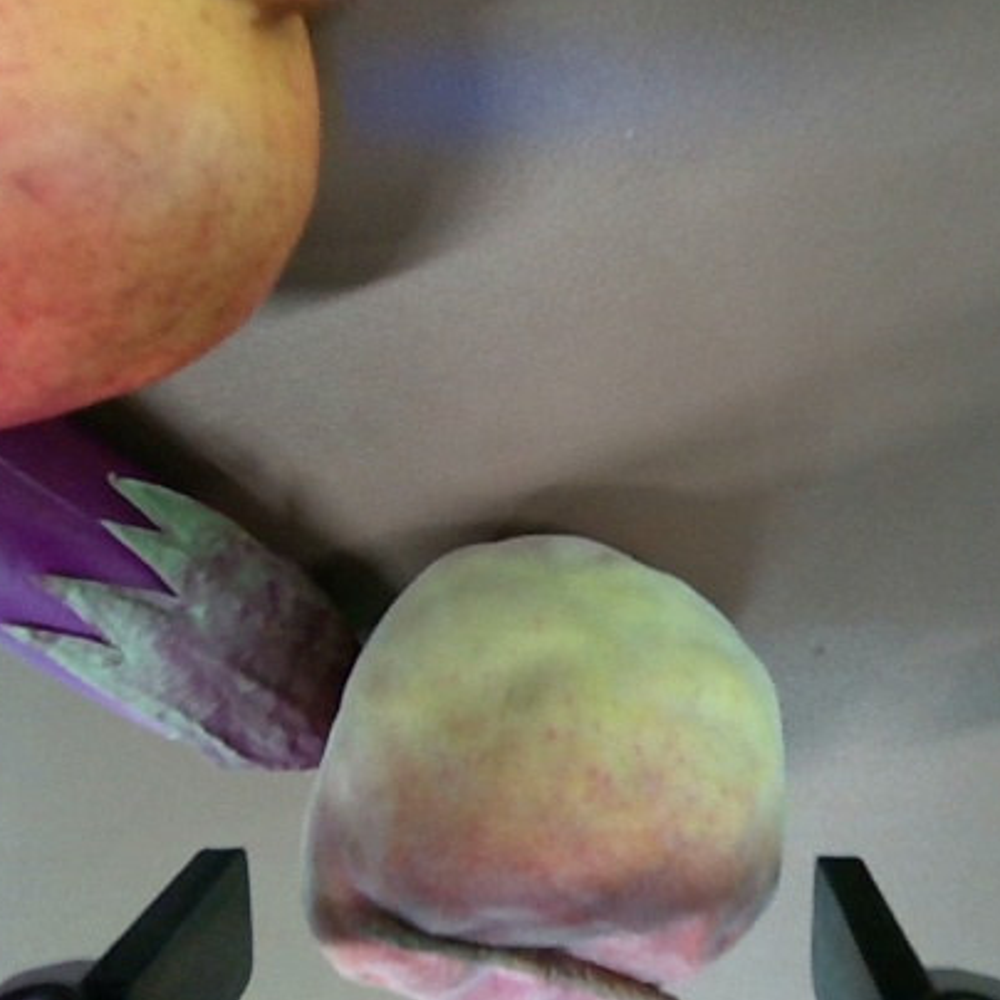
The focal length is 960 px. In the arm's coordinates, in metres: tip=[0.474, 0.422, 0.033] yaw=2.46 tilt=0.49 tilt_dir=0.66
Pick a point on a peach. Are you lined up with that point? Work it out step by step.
Peach: at (548, 788)
Spot straight below the gripper: (539, 877)
Gap right in the image ≈ 0.007 m
Gap up in the image ≈ 0.047 m
Image right, in the arm's axes = (cos(yaw), sin(yaw)) = (cos(2.46), sin(2.46)) = (-0.777, 0.630)
Image up, in the arm's axes = (-sin(yaw), cos(yaw)) = (-0.630, -0.777)
Move = gap right × image right + gap up × image up = 0.007 × (-0.777, 0.630) + 0.047 × (-0.630, -0.777) = (-0.035, -0.032) m
Target = tip + move = (0.474, 0.422) + (-0.035, -0.032) = (0.439, 0.390) m
Distance to move = √((-0.035)² + (-0.032)²) = 0.047 m
Lined up (within 0.02 m)? 0.047 ≥ 0.02, so no
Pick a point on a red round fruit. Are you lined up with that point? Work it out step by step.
Red round fruit: at (25, 167)
Spot straight below the gripper: (539, 877)
Gap right in the image ≈ -0.031 m
Gap up in the image ≈ 0.123 m
Image right, in the arm's axes = (cos(yaw), sin(yaw)) = (cos(2.46), sin(2.46)) = (-0.777, 0.630)
Image up, in the arm's axes = (-sin(yaw), cos(yaw)) = (-0.630, -0.777)
Move = gap right × image right + gap up × image up = -0.031 × (-0.777, 0.630) + 0.123 × (-0.630, -0.777) = (-0.053, -0.115) m
Target = tip + move = (0.474, 0.422) + (-0.053, -0.115) = (0.421, 0.307) m
Distance to move = √((-0.053)² + (-0.115)²) = 0.127 m
Lined up (within 0.02 m)? 0.127 ≥ 0.02, so no
